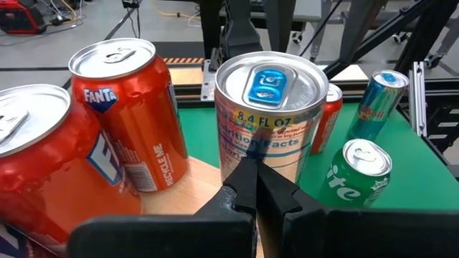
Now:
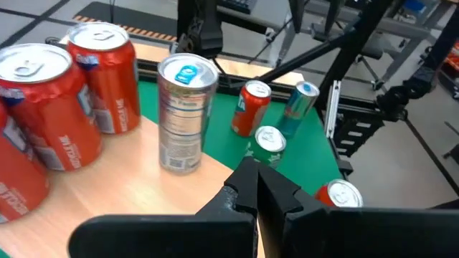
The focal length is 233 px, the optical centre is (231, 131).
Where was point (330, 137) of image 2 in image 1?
[423, 136]
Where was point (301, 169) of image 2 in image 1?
[401, 186]
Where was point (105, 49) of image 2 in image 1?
[123, 73]
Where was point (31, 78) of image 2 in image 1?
[7, 146]
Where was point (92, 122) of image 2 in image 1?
[123, 186]
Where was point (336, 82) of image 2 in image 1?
[416, 63]
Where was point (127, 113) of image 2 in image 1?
[170, 160]
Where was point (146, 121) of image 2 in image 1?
[197, 163]
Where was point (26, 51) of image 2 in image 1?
[4, 103]
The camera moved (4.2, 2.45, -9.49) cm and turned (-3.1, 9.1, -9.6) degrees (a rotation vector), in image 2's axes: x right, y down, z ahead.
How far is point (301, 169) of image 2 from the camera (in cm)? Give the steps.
In image 1: (401, 186)
Lens distortion: small
Corrected for the turn = (401, 186) rotated by (3.1, -9.1, 9.6) degrees = (339, 190)
Disparity in x = 339 - 301 = 38 px
Pixels from centre = 339 - 231 = 108 px
Depth = (focal length * move right - pixels from centre * move ahead) / disparity = (233 * 4.2 - 108 * (-9.49)) / 38 = (978.6 - (-1024.92)) / 38 = 2003.52 / 38 = 52.7 cm
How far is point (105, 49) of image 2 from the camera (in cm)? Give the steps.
In image 1: (123, 73)
Lens distortion: small
Corrected for the turn = (123, 73) rotated by (3.1, -9.1, 9.6) degrees = (86, 31)
Disparity in x = 86 - 105 = -19 px
Pixels from centre = 86 - 231 = -145 px
Depth = (focal length * move right - pixels from centre * move ahead) / disparity = (233 * 4.2 - (-145) * (-9.49)) / (-19) = (978.6 - 1376.05) / (-19) = -397.45 / (-19) = 20.9 cm
